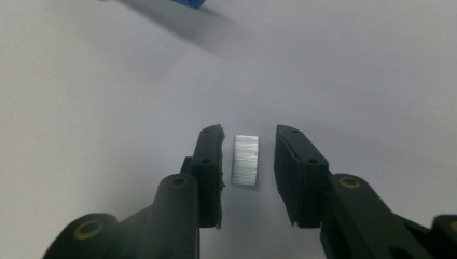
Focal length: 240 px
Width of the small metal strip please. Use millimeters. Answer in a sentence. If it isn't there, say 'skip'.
A gripper closing on the small metal strip needs an opening of about 12 millimetres.

